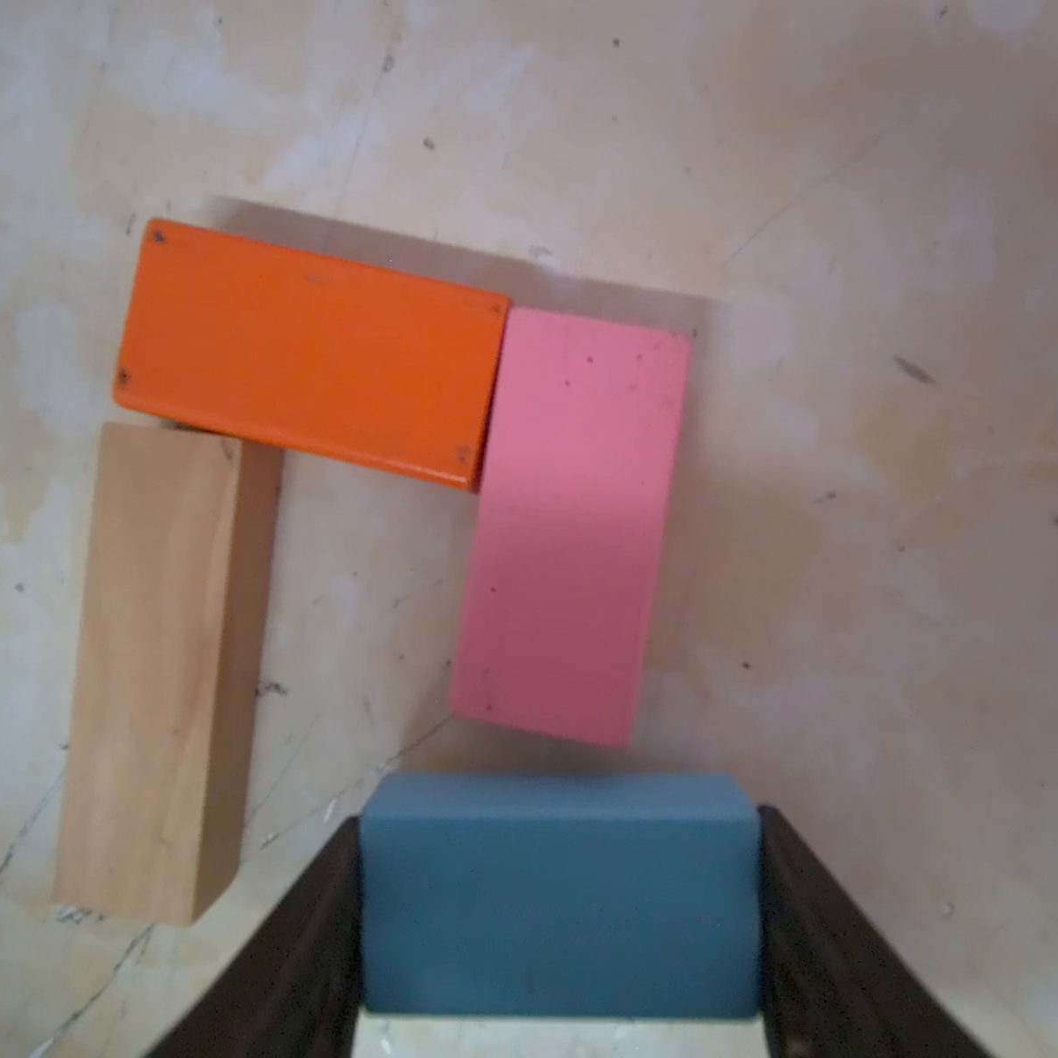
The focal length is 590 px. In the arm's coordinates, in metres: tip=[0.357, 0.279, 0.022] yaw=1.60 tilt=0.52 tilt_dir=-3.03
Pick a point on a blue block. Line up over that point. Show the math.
Blue block: pixel (561, 894)
Where the gripper would land: (549, 858)
Error right in the picture: about 0.003 m
Error up in the picture: about 0.002 m
Picture right, in the arm's axes = (cos(yaw), sin(yaw)) = (cos(1.60), sin(1.60)) = (-0.029, 1.000)
Picture up, in the arm's axes = (-sin(yaw), cos(yaw)) = (-1.000, -0.029)
Move = error right * picture right + error up * picture up = 0.003 * (-0.029, 1.000) + 0.002 * (-1.000, -0.029) = (-0.002, 0.003) m
Target = tip + move = (0.357, 0.279) + (-0.002, 0.003) = (0.355, 0.282) m
Length of the move = sqrt((-0.002)^2 + 0.003^2) = 0.004 m
Already lined up (within 0.02 m)? 0.004 < 0.02, so yes
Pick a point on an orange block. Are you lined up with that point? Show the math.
Orange block: pixel (309, 352)
Where the gripper would land: (549, 858)
Error right in the picture: about -0.038 m
Error up in the picture: about 0.074 m
Picture right, in the arm's axes = (cos(yaw), sin(yaw)) = (cos(1.60), sin(1.60)) = (-0.029, 1.000)
Picture up, in the arm's axes = (-sin(yaw), cos(yaw)) = (-1.000, -0.029)
Move = error right * picture right + error up * picture up = -0.038 * (-0.029, 1.000) + 0.074 * (-1.000, -0.029) = (-0.073, -0.040) m
Target = tip + move = (0.357, 0.279) + (-0.073, -0.040) = (0.284, 0.239) m
Length of the move = sqrt((-0.073)^2 + (-0.040)^2) = 0.083 m
Lined up (within 0.02 m)? 0.083 >= 0.02, so no
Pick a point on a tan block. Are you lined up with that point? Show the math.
Tan block: pixel (161, 668)
Where the gripper would land: (549, 858)
Error right in the picture: about -0.063 m
Error up in the picture: about 0.027 m
Picture right, in the arm's axes = (cos(yaw), sin(yaw)) = (cos(1.60), sin(1.60)) = (-0.029, 1.000)
Picture up, in the arm's axes = (-sin(yaw), cos(yaw)) = (-1.000, -0.029)
Move = error right * picture right + error up * picture up = -0.063 * (-0.029, 1.000) + 0.027 * (-1.000, -0.029) = (-0.025, -0.064) m
Target = tip + move = (0.357, 0.279) + (-0.025, -0.064) = (0.332, 0.215) m
Length of the move = sqrt((-0.025)^2 + (-0.064)^2) = 0.069 m
Lined up (within 0.02 m)? 0.069 >= 0.02, so no
